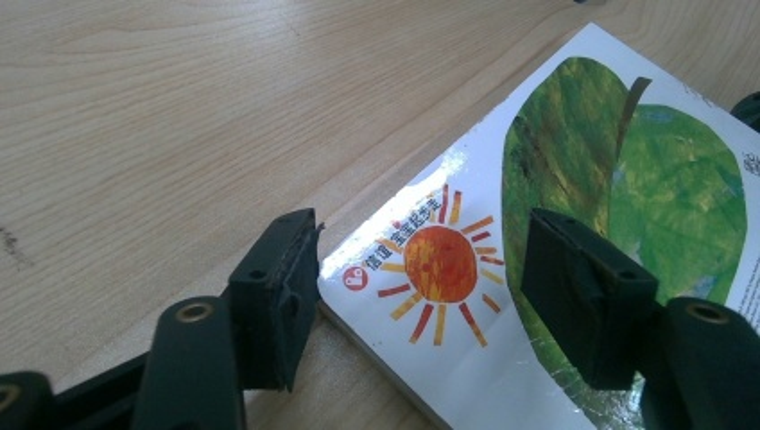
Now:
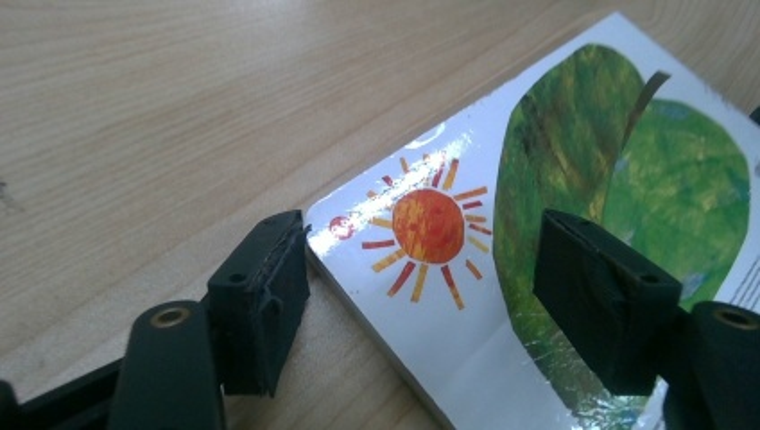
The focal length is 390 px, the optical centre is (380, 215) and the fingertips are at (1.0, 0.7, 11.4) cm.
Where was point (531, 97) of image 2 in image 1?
[522, 118]
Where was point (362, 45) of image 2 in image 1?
[354, 78]
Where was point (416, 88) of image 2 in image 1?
[408, 117]
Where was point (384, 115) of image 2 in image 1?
[377, 147]
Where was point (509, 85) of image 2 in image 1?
[500, 108]
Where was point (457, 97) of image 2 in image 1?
[450, 124]
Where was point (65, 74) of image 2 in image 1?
[69, 128]
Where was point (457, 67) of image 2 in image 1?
[448, 93]
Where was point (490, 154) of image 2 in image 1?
[491, 182]
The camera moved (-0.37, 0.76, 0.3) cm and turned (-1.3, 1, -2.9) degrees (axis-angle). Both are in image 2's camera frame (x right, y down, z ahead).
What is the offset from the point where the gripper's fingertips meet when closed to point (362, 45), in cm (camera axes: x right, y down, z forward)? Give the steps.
Same point in image 1: (354, 78)
Lens distortion: small
Without the rotation = (354, 78) rotated by (1.3, -1, 2.9) degrees = (354, 66)
Parallax in y = 66 - 45 = 21 px
Pixels from centre = 66 - 215 = -149 px
Depth = (focal length · move down - pixels from centre · move ahead) / parallax = (390 · 0.76 - (-149) · 0.3) / 21 = (296.4 - (-44.7)) / 21 = 341.1 / 21 = 16.2 cm
Right of the camera = (x - centre x) · depth / focal length = (362 - 380) · 16.2 / 390 = -0.7 cm
Down from the camera = (y - centre y) · depth / focal length = (45 - 215) · 16.2 / 390 = -7.1 cm
Offset = (right, down, depth) - fingertips = (-0.7, -7.1, 16.2) - (1.0, 0.7, 11.4) = (-1.7, -7.8, 4.8) cm
Between the fingers? no
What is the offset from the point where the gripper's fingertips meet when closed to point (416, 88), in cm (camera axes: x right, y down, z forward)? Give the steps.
Same point in image 1: (408, 117)
Lens distortion: small
Without the rotation = (408, 117) rotated by (1.3, -1, 2.9) degrees = (406, 109)
Parallax in y = 109 - 88 = 21 px
Pixels from centre = 109 - 215 = -106 px
Depth = (focal length · move down - pixels from centre · move ahead) / parallax = (390 · 0.76 - (-106) · 0.3) / 21 = (296.4 - (-31.8)) / 21 = 328.2 / 21 = 15.6 cm
Right of the camera = (x - centre x) · depth / focal length = (416 - 380) · 15.6 / 390 = 1.4 cm
Down from the camera = (y - centre y) · depth / focal length = (88 - 215) · 15.6 / 390 = -5.1 cm
Offset = (right, down, depth) - fingertips = (1.4, -5.1, 15.6) - (1.0, 0.7, 11.4) = (0.4, -5.8, 4.2) cm
Between the fingers? no
